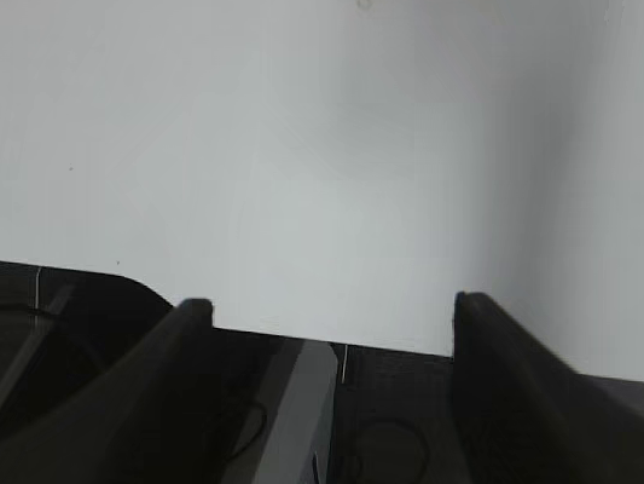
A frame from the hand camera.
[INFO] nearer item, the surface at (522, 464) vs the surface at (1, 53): the surface at (522, 464)
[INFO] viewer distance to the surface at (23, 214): 0.335 m
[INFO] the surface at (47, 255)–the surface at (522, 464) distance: 0.315 m
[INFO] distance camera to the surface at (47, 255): 0.340 m
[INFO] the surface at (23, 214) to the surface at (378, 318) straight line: 0.204 m
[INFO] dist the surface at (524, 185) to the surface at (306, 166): 0.113 m
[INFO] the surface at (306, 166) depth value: 0.310 m
